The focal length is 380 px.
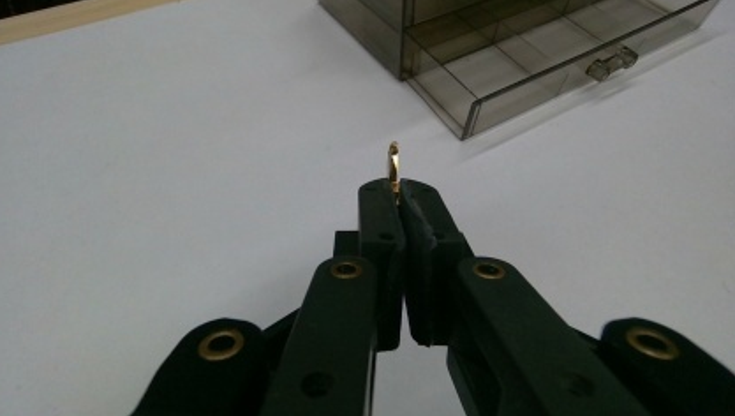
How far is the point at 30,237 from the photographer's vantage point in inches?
8.03

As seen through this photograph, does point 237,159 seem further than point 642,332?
Yes

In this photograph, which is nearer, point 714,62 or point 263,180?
point 263,180

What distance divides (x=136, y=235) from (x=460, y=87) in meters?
0.20

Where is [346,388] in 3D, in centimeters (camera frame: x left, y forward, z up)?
(0.3, 5.0, -2.4)

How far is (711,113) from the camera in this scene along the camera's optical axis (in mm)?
237

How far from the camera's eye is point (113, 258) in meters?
0.20

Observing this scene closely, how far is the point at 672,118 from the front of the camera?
23.5 cm

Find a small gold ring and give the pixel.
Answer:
(393, 164)

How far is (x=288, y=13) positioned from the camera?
1.055ft

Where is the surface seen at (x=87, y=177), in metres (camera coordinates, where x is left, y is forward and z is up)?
(0.168, 0.227, 0.019)

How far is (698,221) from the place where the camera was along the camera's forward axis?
197 millimetres

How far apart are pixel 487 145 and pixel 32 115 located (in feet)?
1.00

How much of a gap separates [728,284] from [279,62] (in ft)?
0.97

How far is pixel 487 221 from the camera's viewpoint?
0.20 metres

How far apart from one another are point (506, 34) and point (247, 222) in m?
0.23

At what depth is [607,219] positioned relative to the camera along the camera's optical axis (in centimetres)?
19.9

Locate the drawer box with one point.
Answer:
[513, 44]

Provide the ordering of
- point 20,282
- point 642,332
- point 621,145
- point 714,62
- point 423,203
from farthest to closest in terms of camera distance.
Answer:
point 714,62 > point 621,145 > point 20,282 > point 423,203 > point 642,332
